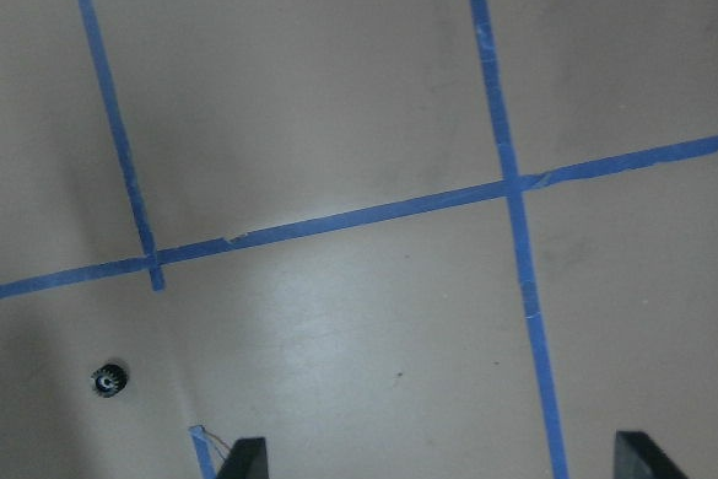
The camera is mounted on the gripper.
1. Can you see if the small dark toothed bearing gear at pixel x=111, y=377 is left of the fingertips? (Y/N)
Y
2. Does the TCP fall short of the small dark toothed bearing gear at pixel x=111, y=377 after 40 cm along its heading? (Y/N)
N
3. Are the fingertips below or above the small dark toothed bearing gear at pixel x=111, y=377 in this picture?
below
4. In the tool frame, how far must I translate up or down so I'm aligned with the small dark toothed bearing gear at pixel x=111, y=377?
down: 6.5 cm
